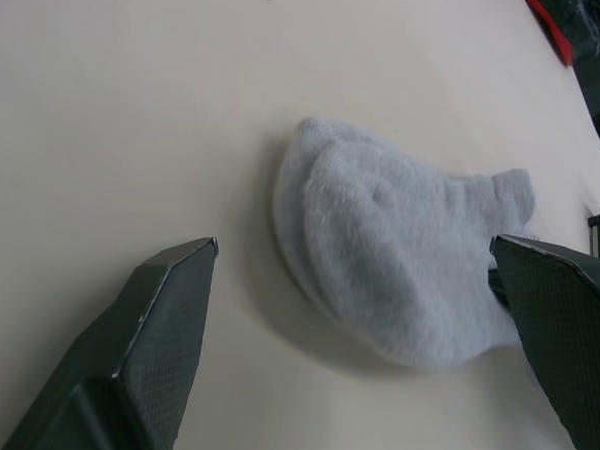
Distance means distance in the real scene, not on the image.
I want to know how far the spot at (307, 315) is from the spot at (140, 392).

Estimated: 5.8 centimetres.

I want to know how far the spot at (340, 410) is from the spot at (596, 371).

Estimated: 6.5 centimetres.

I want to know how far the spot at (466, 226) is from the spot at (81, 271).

Estimated: 14.3 centimetres.

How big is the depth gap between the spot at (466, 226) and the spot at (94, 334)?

I'd say 10.6 centimetres.

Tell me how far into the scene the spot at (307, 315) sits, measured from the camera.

Depth: 11.3 centimetres.

